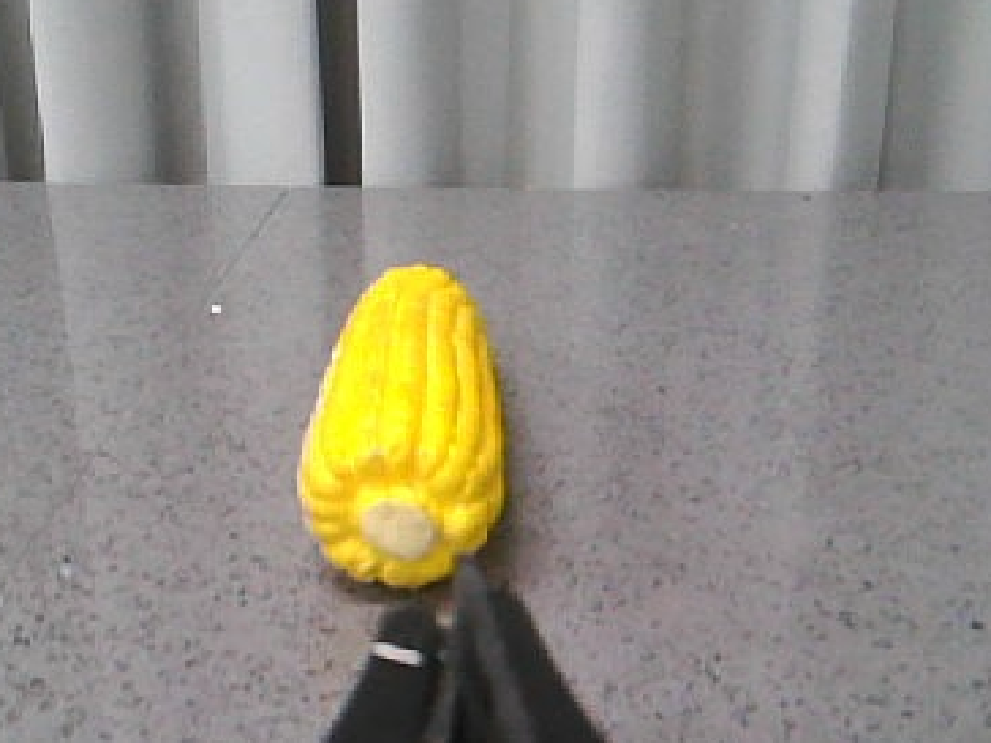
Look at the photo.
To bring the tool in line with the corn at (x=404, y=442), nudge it left.
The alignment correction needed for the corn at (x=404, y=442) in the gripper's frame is 0.01m to the left and 0.06m down.
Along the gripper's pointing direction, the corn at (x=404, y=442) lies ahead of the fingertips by 0.19m.
